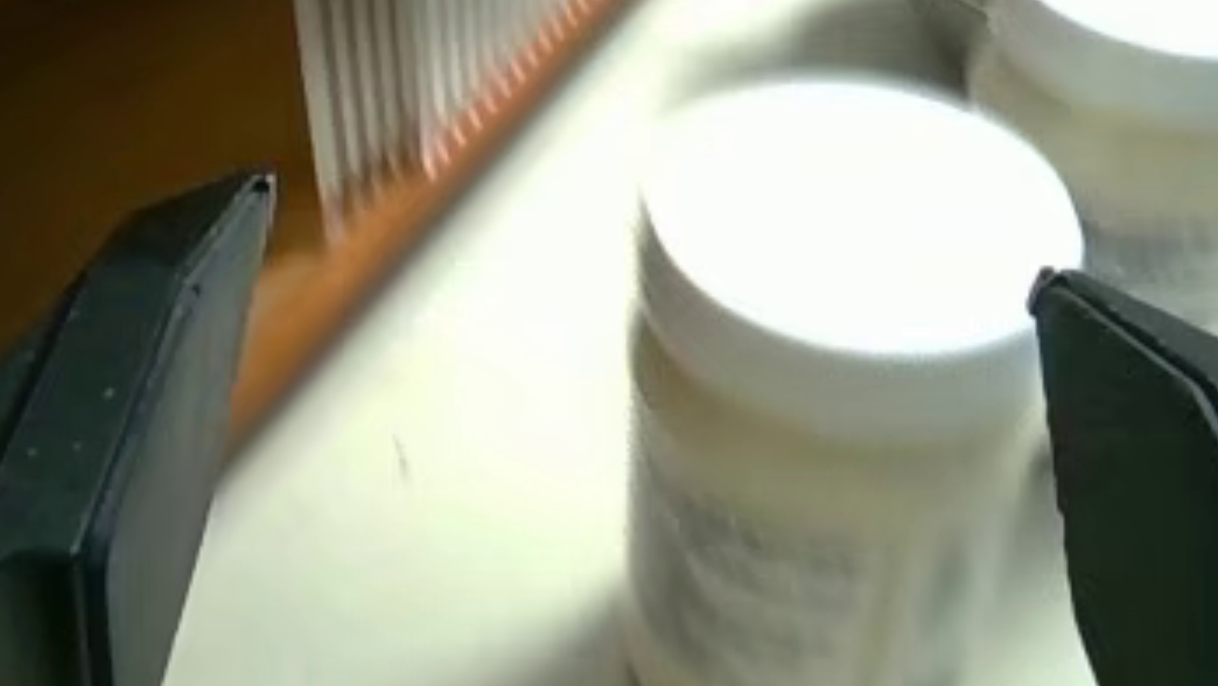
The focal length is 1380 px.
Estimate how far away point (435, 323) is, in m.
0.281
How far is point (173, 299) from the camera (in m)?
0.085
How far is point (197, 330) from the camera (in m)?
0.087
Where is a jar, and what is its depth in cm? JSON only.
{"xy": [852, 239], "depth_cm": 16.7}
